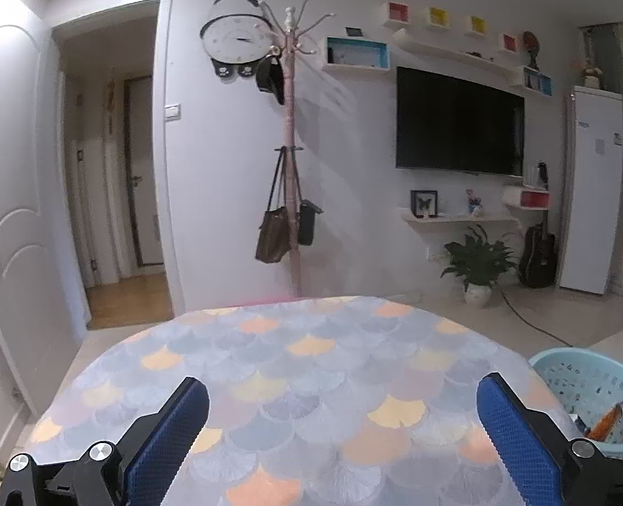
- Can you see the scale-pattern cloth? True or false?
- true
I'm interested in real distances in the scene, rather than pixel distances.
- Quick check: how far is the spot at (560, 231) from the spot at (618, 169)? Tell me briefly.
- I'd say 80.2 cm.
